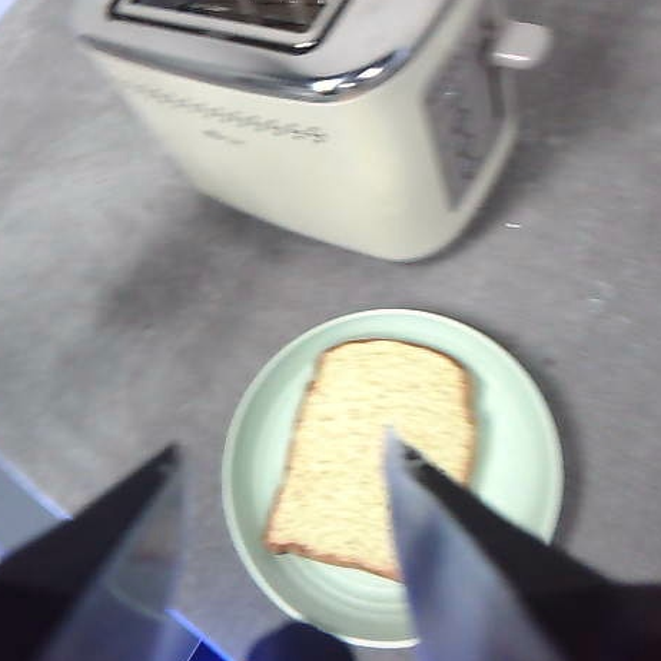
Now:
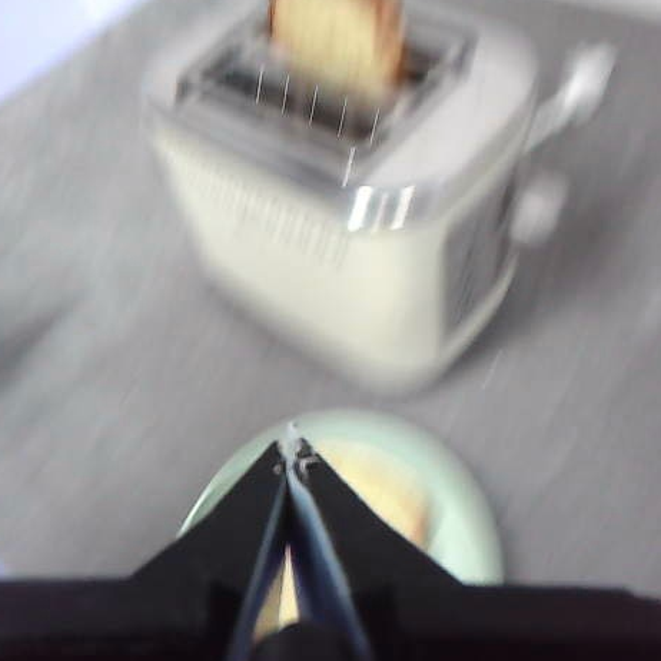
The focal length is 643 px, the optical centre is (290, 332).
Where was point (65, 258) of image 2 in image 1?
[55, 213]
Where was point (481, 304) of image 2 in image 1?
[479, 160]
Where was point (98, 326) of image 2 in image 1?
[102, 274]
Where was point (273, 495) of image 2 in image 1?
on the gripper
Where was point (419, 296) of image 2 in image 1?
[410, 164]
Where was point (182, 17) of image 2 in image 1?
out of view
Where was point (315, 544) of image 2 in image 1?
on the gripper
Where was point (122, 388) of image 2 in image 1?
[139, 328]
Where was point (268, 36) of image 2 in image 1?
out of view
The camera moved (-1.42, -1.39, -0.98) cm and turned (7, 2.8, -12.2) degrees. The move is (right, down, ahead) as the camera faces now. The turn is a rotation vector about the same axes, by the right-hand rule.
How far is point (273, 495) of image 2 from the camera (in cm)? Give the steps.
Same point in image 1: it moves with the camera, so can't triangulate
Depth by eye: about 10.4 cm
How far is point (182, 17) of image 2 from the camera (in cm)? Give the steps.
Same point in image 1: out of view, so can't triangulate
Depth by eye: about 86.7 cm
